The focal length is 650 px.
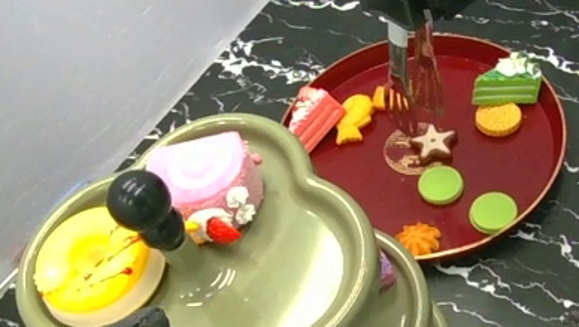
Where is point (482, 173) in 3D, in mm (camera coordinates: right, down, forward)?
(196, 10, 639)

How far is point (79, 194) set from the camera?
0.400 m

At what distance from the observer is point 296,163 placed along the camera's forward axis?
37.3cm

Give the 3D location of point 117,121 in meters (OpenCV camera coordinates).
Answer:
(-0.200, -0.046, 0.806)

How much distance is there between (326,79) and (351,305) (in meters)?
0.487

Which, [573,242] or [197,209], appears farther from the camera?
[573,242]

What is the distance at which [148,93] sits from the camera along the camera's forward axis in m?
0.826

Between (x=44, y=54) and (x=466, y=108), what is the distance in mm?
448

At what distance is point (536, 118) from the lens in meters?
0.663

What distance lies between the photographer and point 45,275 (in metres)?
0.344

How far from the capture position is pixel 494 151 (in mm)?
651

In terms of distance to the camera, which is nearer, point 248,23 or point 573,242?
point 573,242

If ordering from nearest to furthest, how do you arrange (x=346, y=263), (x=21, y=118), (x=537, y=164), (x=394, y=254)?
(x=346, y=263)
(x=394, y=254)
(x=537, y=164)
(x=21, y=118)

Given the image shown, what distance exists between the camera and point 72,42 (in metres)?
0.741

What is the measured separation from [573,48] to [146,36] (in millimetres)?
496

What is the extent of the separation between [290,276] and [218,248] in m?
0.046

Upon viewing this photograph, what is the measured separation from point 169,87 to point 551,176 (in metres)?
0.483

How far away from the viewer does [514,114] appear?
65.8 centimetres

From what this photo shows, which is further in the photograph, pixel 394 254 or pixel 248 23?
pixel 248 23

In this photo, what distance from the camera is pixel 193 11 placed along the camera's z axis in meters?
0.850

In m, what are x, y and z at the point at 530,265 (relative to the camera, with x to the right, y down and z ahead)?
(0.221, 0.092, 0.564)

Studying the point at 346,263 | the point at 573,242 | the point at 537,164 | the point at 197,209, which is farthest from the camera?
the point at 537,164

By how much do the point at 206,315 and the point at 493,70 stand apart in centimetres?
45.0
